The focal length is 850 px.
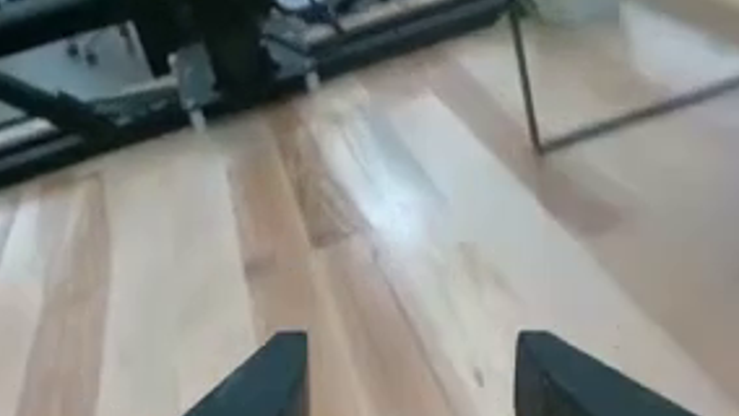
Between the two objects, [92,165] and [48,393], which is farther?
[92,165]

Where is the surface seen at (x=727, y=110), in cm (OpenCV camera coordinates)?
(22.0, -6.0, 53.3)

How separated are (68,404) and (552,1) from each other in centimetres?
50.2

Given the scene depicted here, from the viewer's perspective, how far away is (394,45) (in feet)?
2.562

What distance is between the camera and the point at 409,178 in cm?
56.1

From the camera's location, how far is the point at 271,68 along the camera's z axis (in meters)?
0.763

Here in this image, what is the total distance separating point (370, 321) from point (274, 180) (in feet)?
0.685

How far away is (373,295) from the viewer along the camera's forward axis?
1.492 ft

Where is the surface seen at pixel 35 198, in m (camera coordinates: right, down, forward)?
(-0.284, -0.008, 0.705)

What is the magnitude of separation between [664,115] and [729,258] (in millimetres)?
164

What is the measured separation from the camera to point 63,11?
1.203 metres

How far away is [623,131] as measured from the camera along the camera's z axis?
0.544 metres

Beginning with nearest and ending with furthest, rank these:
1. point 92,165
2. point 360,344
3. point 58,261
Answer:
point 360,344, point 58,261, point 92,165

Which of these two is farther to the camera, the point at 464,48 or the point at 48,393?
the point at 464,48

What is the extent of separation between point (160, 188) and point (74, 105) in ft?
0.503

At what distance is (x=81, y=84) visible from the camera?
49.05 inches

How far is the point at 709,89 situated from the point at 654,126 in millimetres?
56

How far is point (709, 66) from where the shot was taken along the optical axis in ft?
1.953

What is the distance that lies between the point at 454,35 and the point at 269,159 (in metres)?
0.245

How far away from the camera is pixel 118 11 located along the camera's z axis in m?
1.227

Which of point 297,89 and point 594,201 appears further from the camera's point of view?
point 297,89

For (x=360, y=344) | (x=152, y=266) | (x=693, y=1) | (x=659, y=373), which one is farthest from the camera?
(x=152, y=266)

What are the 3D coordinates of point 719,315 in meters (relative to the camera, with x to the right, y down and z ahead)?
(0.152, 0.047, 0.374)
